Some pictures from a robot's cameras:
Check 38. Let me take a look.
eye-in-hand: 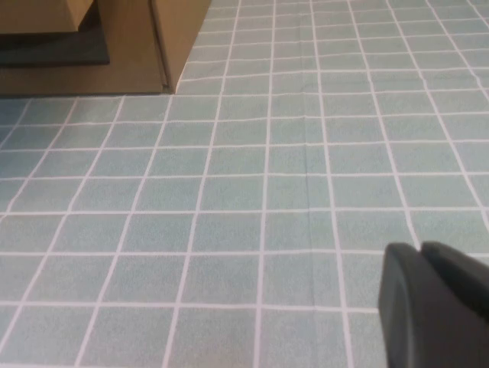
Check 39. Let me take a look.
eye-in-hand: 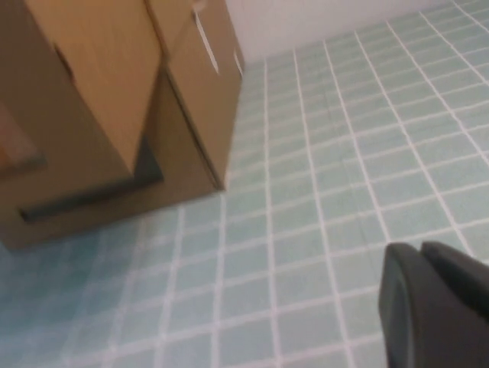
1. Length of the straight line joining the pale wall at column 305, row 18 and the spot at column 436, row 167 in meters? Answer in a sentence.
The distance is about 0.445 metres.
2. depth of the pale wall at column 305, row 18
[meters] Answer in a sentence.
It's about 0.765 metres away.
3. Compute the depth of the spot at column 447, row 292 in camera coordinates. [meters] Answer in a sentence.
The spot at column 447, row 292 sits about 0.077 metres away.
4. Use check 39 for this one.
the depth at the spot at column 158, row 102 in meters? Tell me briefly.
0.437 metres from the camera.
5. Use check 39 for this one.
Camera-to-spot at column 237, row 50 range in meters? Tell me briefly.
About 0.757 metres from the camera.
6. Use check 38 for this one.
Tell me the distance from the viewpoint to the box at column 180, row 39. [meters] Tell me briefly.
Somewhere near 0.487 metres.
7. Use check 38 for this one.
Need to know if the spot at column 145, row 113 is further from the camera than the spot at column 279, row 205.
Yes.
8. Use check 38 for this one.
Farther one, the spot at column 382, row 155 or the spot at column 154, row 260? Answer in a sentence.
The spot at column 382, row 155 is further.
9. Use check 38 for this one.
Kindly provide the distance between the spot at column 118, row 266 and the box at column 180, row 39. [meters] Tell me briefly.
Just about 0.279 metres.
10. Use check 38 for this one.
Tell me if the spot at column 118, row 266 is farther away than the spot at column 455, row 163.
No.
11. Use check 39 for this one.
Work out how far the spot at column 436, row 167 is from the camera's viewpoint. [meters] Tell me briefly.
About 0.410 metres from the camera.
